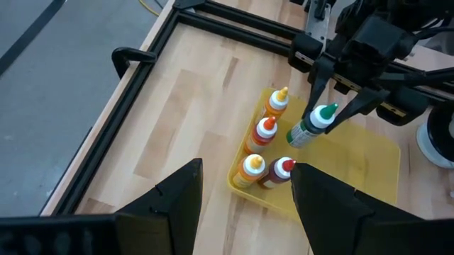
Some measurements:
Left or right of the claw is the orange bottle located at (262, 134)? right
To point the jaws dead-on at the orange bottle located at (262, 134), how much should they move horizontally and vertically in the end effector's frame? right by 3.7 centimeters / down by 6.5 centimeters
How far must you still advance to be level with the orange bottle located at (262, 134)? 21.2 centimeters
